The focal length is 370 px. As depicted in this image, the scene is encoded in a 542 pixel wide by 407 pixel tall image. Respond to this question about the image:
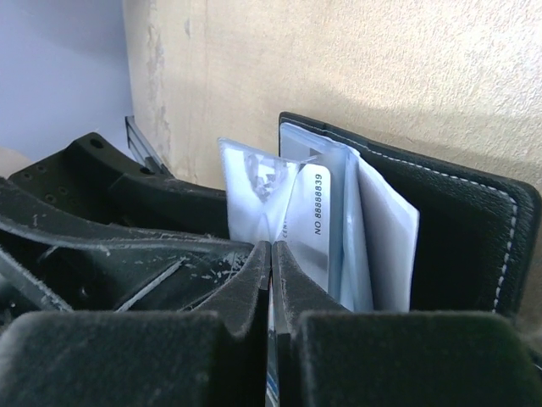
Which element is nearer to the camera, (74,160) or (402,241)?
(402,241)

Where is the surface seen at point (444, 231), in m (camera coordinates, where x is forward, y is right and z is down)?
(0.123, 0.059, 0.010)

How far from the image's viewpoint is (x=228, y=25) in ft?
0.846

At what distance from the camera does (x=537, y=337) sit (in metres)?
0.107

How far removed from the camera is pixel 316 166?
13.3 cm

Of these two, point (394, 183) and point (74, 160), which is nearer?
point (394, 183)

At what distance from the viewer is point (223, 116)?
29.3cm

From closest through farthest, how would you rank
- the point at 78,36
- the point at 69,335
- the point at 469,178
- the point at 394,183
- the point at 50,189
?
the point at 69,335, the point at 469,178, the point at 394,183, the point at 50,189, the point at 78,36

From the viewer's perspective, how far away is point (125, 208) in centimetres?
20.7

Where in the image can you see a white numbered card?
[316,212]

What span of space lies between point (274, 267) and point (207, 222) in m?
0.094

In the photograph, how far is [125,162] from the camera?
0.697 ft

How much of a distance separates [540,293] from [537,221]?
2.2cm

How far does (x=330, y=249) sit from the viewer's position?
139 mm

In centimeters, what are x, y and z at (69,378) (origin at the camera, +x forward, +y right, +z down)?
(3.0, -1.7, 1.4)

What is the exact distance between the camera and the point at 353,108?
0.529ft

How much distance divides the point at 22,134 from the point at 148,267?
2.094 feet

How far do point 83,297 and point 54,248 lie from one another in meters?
0.024
